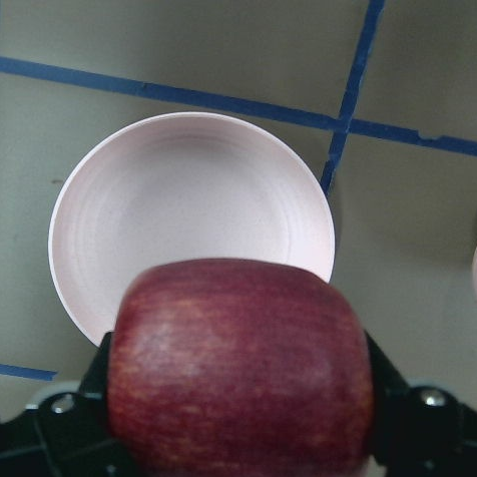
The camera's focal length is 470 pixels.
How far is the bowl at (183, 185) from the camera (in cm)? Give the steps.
Physical span ≈ 18.4 cm
Edges: (49, 251), (313, 178)
Apparent span = √((313 − 49)² + (251 − 178)²) = 274 px
Distance from the camera = focal length × physical span / apparent span = 470 × 18.4 / 274 = 31.6 cm
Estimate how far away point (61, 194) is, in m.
0.305
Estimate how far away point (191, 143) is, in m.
0.315
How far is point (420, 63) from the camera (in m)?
0.312
